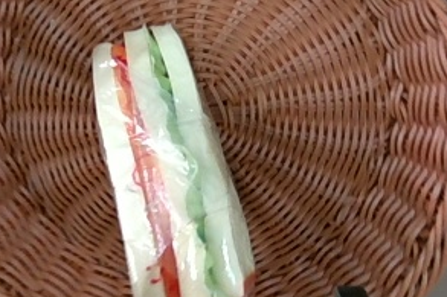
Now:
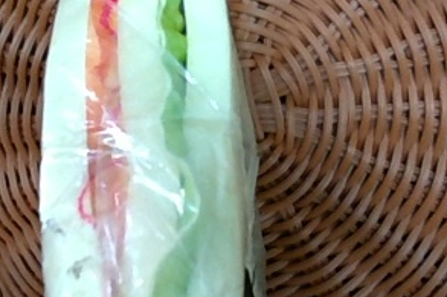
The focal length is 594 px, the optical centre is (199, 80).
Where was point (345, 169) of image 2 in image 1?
[266, 138]
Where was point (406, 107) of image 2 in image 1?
[296, 98]
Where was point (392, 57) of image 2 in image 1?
[284, 71]
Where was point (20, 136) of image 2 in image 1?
[70, 140]
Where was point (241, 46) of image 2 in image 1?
[197, 75]
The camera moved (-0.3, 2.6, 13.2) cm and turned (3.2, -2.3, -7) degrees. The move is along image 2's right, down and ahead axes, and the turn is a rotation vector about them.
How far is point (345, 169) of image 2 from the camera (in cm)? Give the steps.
In image 1: (266, 138)
Lens distortion: small
Corrected for the turn = (266, 138) rotated by (-3.2, 2.3, 7) degrees = (281, 181)
Parallax in x = 281 - 345 = -64 px
Pixels from centre = 281 - 199 = 82 px
Depth = (focal length · move right - pixels from centre · move ahead) / parallax = (594 · (-0.3) - 82 · 13.2) / (-64) = (-178.2 - 1082.4) / (-64) = -1260.6 / (-64) = 19.7 cm
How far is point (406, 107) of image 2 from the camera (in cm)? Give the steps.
In image 1: (296, 98)
Lens distortion: small
Corrected for the turn = (296, 98) rotated by (-3.2, 2.3, 7) degrees = (316, 145)
Parallax in x = 316 - 406 = -90 px
Pixels from centre = 316 - 199 = 117 px
Depth = (focal length · move right - pixels from centre · move ahead) / parallax = (594 · (-0.3) - 117 · 13.2) / (-90) = (-178.2 - 1544.4) / (-90) = -1722.6 / (-90) = 19.1 cm
